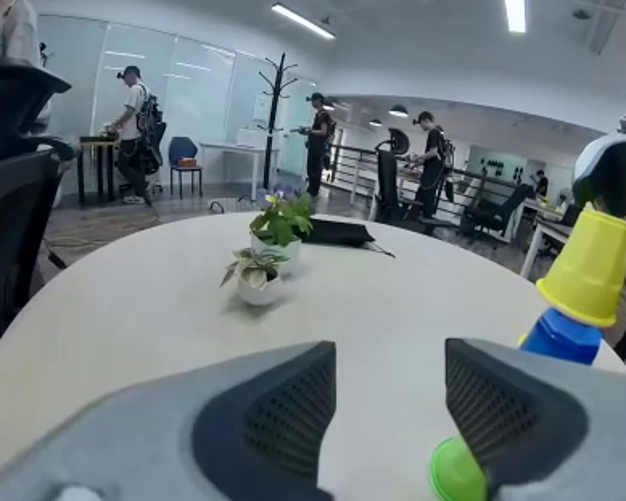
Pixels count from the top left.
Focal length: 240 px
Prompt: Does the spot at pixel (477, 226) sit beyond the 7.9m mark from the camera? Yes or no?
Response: no

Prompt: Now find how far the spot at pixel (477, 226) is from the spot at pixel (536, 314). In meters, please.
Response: 3.6m

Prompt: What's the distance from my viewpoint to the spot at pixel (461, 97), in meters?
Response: 2.9m

